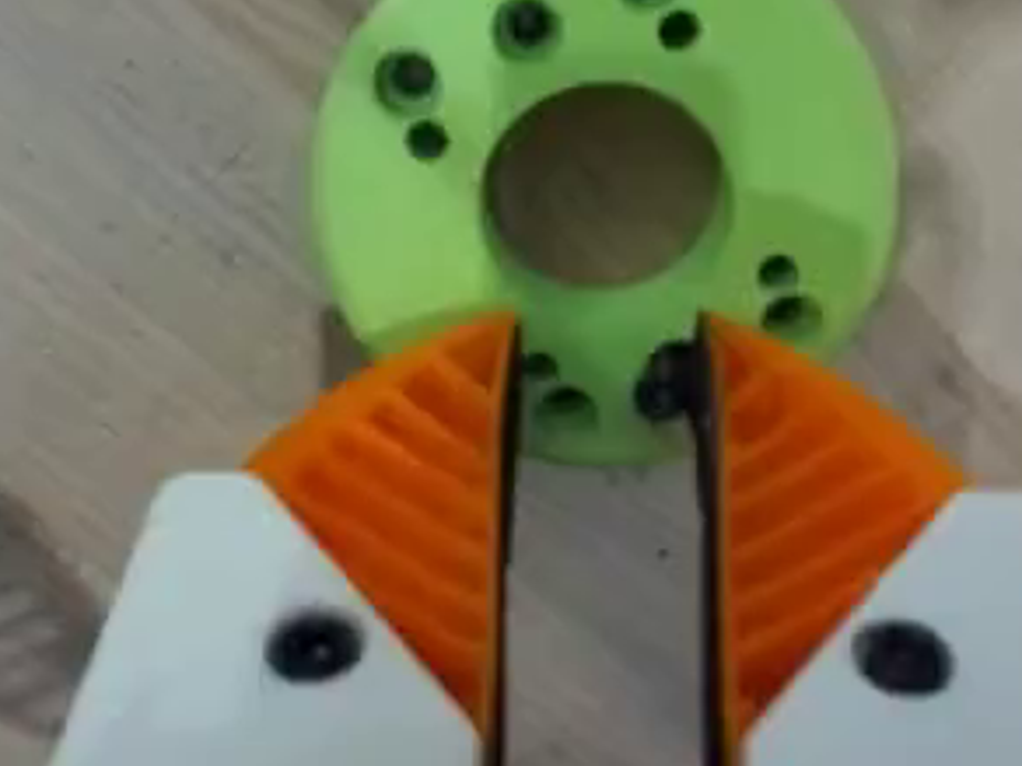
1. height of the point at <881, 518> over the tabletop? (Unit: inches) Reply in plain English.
Its height is 3.9 inches.
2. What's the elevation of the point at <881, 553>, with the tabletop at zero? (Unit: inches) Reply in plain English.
It's 4.1 inches up.
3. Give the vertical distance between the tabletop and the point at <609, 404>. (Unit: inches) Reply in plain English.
Its height is 1.0 inches.
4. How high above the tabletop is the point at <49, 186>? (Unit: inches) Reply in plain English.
Its height is 0.0 inches.
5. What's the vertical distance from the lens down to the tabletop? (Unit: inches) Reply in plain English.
It's 8.2 inches up.
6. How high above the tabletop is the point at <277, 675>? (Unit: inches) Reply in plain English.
It's 4.6 inches up.
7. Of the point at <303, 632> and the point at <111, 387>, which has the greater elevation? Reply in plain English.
It's the point at <303, 632>.
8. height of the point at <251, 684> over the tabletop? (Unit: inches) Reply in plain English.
Its height is 4.7 inches.
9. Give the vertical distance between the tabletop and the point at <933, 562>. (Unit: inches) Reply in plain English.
Its height is 4.3 inches.
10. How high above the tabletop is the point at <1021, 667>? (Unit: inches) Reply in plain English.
Its height is 4.7 inches.
